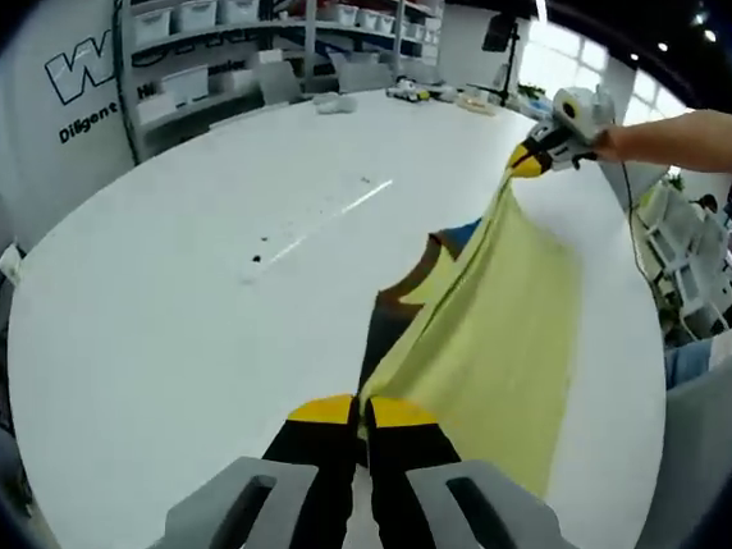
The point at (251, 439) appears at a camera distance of 0.163 m.
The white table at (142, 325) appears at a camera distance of 0.212 m.
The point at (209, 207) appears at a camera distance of 0.355 m.
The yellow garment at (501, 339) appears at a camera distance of 0.221 m.
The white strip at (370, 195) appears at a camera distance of 0.396 m.
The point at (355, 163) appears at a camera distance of 0.475 m.
